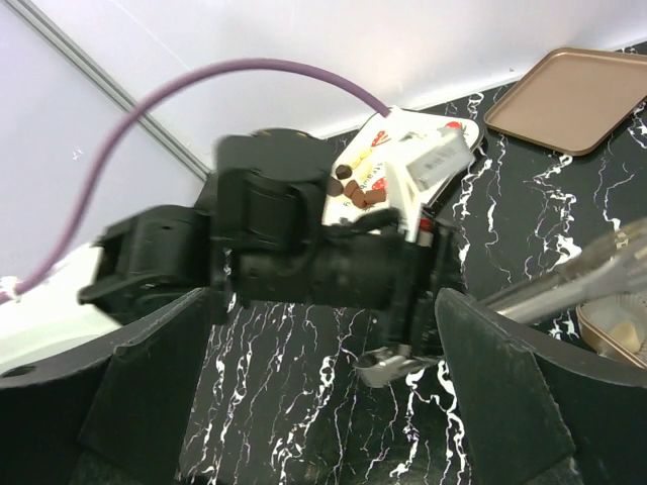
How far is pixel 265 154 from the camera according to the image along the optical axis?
0.716 feet

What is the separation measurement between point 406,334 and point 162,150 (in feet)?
3.20

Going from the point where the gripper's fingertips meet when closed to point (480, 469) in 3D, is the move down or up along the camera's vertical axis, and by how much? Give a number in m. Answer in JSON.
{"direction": "down", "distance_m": 0.042}

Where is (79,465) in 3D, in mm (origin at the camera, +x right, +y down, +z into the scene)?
(-45, 40, 71)

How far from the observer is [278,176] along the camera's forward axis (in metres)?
0.21

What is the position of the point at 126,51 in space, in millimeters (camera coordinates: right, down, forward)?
(-436, -426, 850)

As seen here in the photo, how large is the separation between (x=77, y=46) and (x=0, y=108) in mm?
218

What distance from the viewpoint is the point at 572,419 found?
6.7 centimetres

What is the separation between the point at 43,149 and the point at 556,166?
0.95m

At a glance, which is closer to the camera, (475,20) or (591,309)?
(591,309)

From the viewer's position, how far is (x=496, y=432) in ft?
0.32

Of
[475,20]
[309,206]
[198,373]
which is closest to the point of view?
[198,373]

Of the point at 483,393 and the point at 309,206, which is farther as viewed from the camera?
the point at 309,206

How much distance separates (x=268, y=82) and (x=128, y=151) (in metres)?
0.40

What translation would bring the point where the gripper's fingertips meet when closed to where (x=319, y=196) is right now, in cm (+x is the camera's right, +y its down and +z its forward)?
(-0.3, -4.8, 7.2)

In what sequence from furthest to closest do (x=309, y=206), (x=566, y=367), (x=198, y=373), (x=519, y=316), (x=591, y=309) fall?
(x=591, y=309), (x=519, y=316), (x=309, y=206), (x=198, y=373), (x=566, y=367)

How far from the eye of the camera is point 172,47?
2.684 ft

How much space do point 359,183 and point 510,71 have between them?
0.33 meters

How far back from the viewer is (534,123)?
605 mm

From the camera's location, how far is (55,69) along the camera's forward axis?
84.8 centimetres

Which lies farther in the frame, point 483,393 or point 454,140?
point 454,140

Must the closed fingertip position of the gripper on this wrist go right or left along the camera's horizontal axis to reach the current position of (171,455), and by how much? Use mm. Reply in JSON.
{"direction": "left", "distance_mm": 42}

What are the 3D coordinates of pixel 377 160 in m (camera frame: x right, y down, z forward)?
(0.094, -0.164, 0.750)

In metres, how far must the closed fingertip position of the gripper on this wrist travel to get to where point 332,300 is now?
0.13

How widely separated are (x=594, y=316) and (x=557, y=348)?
395 mm

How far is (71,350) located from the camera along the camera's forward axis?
0.09 meters

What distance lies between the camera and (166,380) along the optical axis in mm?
107
